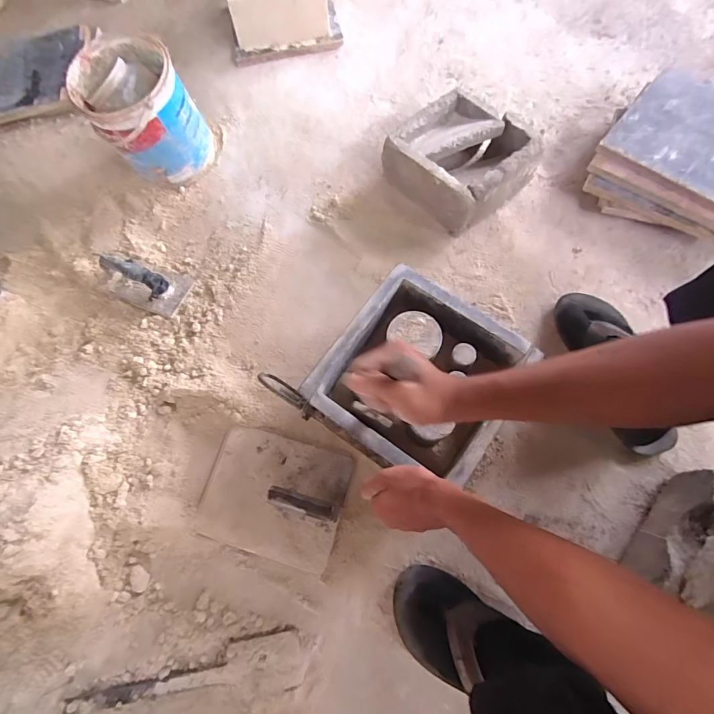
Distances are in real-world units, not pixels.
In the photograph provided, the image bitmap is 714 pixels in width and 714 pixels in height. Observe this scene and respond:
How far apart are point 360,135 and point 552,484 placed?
75.0 cm

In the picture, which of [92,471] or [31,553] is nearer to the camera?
[31,553]

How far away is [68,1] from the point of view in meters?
0.973

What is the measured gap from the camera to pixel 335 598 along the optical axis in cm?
54.8

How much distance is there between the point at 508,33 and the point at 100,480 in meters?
1.199

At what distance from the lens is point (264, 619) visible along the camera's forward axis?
0.544 metres

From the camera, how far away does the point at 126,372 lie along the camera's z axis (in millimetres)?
653

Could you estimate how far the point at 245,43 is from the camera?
84.6cm

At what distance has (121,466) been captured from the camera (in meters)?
0.591

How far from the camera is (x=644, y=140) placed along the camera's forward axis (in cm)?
69.9

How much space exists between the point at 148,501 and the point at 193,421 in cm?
12.8

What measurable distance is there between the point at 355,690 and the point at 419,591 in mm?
143

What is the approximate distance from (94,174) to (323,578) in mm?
859

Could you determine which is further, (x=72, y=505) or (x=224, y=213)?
(x=224, y=213)

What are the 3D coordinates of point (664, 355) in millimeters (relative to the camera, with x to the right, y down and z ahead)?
(245, -1, 319)

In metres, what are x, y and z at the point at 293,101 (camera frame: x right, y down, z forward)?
(-0.134, -0.538, 0.842)

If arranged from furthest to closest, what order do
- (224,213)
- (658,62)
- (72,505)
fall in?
(658,62), (224,213), (72,505)

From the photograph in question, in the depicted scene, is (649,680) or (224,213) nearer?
(649,680)

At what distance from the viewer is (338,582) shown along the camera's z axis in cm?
55.5

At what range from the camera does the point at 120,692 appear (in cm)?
51.8

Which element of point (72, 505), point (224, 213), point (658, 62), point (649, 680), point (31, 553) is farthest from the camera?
point (658, 62)

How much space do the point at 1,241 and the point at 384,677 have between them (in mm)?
1016

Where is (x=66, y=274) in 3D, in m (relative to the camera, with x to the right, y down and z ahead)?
(-0.546, -0.156, 0.751)
